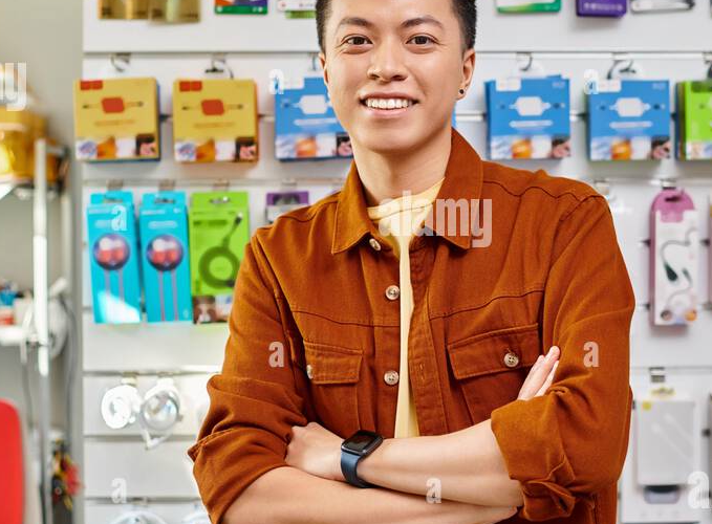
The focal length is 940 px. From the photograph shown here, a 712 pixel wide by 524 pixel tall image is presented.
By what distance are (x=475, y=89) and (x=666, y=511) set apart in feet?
4.41

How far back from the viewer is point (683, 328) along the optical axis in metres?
2.69

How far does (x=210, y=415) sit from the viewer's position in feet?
3.86

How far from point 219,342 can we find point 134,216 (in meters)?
0.44

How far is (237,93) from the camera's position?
2.68 m

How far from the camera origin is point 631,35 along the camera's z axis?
2.70 meters

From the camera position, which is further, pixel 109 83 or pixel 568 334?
pixel 109 83

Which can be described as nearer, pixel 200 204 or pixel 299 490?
pixel 299 490

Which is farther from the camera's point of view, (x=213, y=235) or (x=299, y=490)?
(x=213, y=235)

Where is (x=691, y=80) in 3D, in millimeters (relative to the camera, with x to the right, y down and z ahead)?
(968, -526, 2660)

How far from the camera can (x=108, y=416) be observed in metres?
2.77

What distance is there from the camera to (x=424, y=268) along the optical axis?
115 centimetres

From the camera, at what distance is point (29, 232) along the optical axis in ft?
12.1

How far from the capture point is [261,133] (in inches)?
109

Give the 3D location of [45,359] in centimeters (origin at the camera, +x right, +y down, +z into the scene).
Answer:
(-105, 33, 332)

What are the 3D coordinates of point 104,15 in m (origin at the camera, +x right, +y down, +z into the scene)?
(-0.72, -0.71, 2.80)

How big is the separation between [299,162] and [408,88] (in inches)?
65.2

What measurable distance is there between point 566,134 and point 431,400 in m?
1.65

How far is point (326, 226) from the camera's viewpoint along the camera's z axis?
4.03 ft

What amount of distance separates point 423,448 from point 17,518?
1.79 meters

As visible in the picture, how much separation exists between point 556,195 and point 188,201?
5.70 feet
